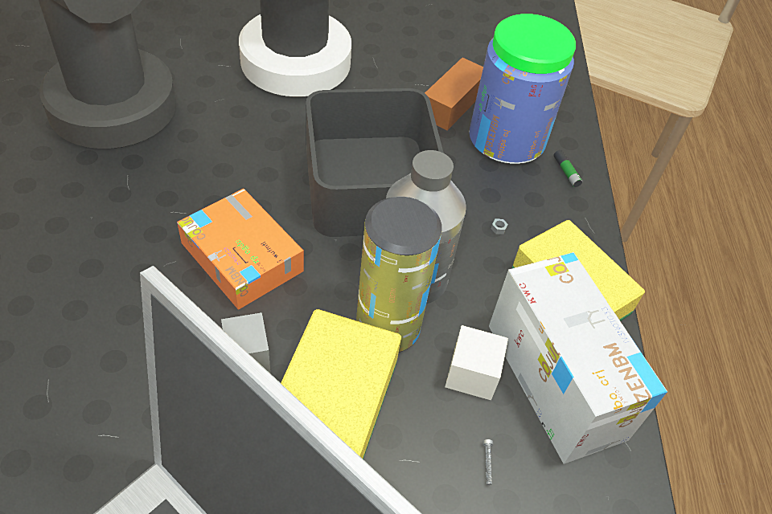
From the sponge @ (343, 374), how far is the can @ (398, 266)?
Approximately 9.3 cm.

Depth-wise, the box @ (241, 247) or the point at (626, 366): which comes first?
The point at (626, 366).

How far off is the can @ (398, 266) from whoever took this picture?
That's 49.3 cm.

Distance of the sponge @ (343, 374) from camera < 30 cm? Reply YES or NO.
NO.

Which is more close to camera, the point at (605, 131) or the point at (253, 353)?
Closer: the point at (253, 353)

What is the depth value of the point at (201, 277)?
Roughly 61.8 cm.

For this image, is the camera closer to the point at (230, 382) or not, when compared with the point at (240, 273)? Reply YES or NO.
YES.

